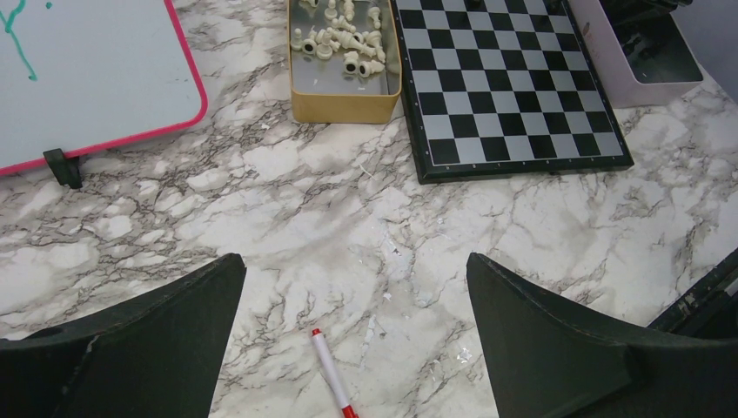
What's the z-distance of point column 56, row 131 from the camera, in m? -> Around 0.32 m.
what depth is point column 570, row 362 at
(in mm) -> Around 73 mm.
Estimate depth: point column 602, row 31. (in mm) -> Around 504 mm.
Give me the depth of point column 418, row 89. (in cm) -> Around 44 cm.
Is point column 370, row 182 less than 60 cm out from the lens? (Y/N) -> Y.
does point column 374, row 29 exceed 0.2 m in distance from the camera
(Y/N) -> Y.
